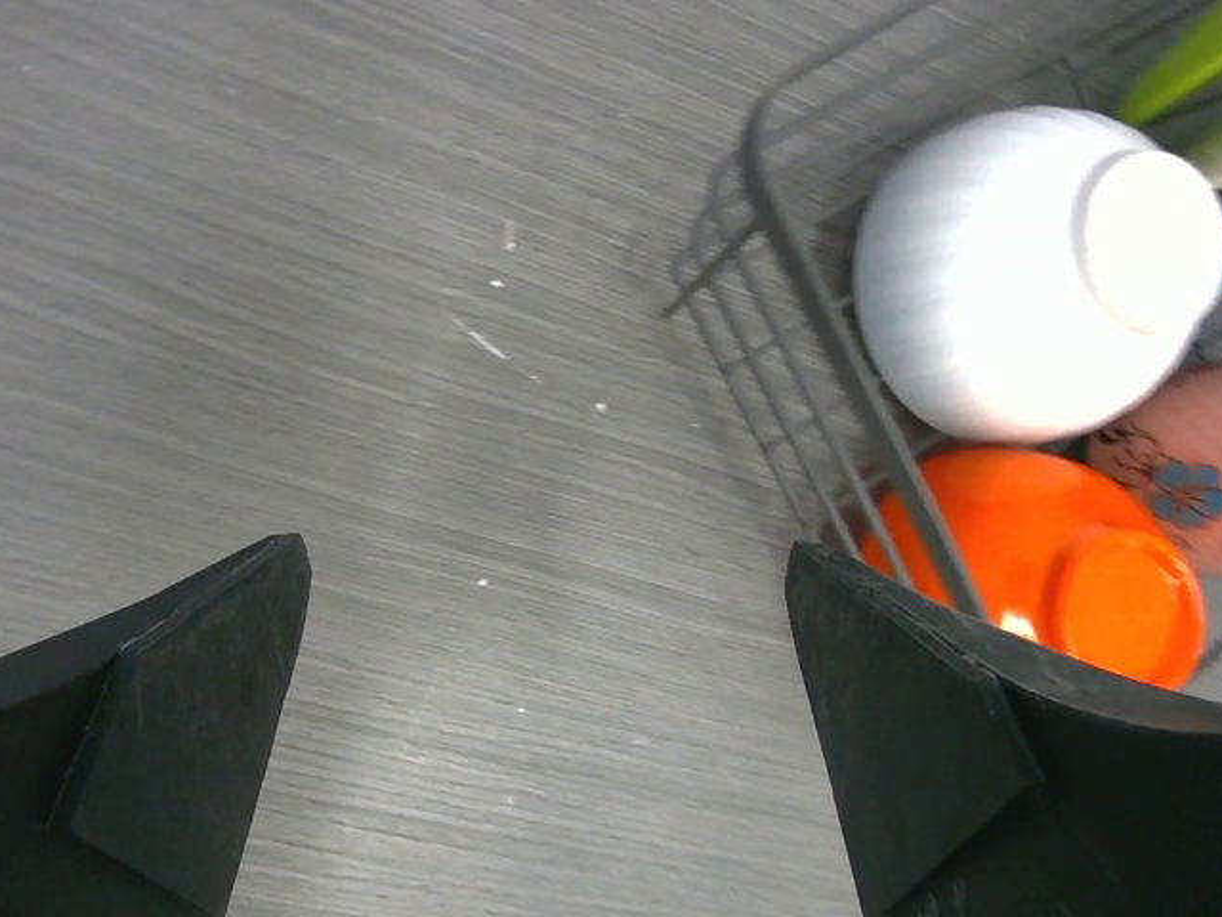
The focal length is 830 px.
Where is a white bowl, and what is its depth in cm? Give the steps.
Pixel: (1039, 262)
Edges: (883, 183), (1174, 366)
Apparent size = √((1174 - 883)² + (366 - 183)²) = 344 px
Real size ≈ 10.8 cm
Depth = focal length · real size / apparent size = 830 · 10.8 / 344 = 26.1 cm
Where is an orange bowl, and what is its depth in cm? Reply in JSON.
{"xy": [1079, 572], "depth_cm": 24.0}
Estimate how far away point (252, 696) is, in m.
0.124
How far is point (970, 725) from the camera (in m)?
0.085
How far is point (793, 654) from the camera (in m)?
0.305
